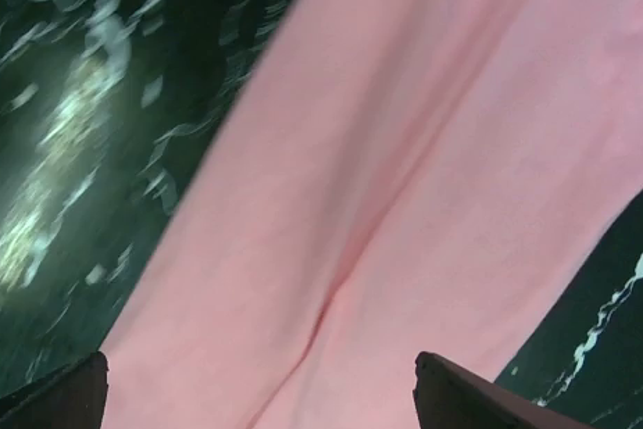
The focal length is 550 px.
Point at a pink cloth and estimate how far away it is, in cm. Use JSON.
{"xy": [446, 122], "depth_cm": 24.5}
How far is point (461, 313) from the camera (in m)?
0.278
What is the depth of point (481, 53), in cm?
23.8
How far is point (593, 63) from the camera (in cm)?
24.1
